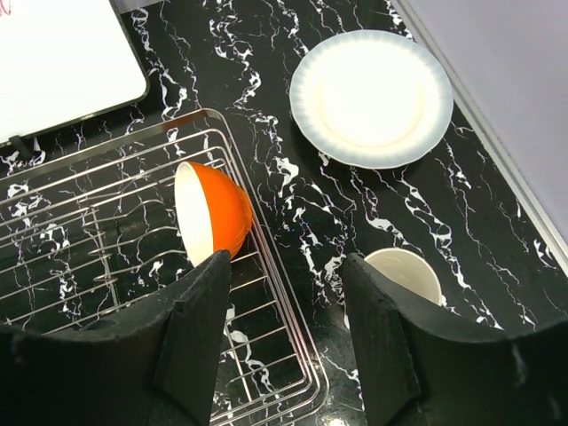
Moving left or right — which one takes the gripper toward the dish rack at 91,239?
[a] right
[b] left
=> b
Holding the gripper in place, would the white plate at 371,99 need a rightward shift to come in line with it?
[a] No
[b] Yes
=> a
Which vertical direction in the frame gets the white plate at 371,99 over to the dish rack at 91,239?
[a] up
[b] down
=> b
